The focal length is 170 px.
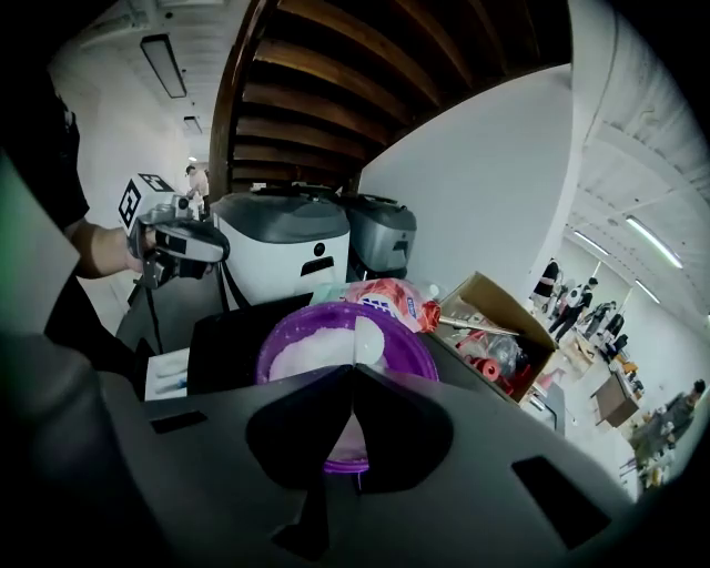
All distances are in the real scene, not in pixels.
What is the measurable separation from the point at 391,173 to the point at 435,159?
43.9 cm

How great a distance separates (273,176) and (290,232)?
1420 millimetres

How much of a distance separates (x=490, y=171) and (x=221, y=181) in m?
1.988

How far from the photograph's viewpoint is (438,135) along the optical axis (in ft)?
3.041

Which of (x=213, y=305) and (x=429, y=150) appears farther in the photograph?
(x=213, y=305)

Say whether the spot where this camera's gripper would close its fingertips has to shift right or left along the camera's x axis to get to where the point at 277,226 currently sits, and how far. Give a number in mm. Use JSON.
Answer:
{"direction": "left", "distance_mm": 218}

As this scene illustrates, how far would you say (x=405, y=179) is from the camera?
1.256 meters

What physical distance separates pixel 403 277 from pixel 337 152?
126.9 cm

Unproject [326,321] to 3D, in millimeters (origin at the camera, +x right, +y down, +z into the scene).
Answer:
(-34, 50, 212)

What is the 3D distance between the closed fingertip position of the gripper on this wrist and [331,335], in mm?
111

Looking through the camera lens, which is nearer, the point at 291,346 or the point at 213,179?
the point at 291,346

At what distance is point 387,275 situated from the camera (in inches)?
47.01

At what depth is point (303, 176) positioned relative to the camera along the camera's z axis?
4.630 feet

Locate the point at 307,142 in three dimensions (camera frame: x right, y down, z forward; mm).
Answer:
(-356, -1116, 1074)

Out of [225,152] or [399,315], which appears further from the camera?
[225,152]

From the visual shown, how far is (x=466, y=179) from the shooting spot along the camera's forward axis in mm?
906

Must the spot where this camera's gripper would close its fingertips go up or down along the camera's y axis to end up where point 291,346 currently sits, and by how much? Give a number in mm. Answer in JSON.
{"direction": "down", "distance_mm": 22}

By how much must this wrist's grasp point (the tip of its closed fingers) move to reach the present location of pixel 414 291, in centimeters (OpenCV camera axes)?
(11.4, -3.9, 17.5)

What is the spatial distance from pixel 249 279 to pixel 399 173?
143.2 centimetres

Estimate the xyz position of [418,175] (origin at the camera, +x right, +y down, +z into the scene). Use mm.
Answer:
(529, -860, 1157)

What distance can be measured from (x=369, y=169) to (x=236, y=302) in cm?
168.7

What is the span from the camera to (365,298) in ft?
1.036

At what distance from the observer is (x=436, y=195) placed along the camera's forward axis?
3.605 ft

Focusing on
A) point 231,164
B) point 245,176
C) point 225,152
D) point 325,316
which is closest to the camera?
point 325,316

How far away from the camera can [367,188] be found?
1618mm

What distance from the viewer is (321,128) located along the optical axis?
103.1 centimetres

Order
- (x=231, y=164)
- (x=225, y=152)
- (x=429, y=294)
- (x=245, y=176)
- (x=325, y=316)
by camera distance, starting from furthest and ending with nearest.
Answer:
1. (x=245, y=176)
2. (x=231, y=164)
3. (x=225, y=152)
4. (x=429, y=294)
5. (x=325, y=316)
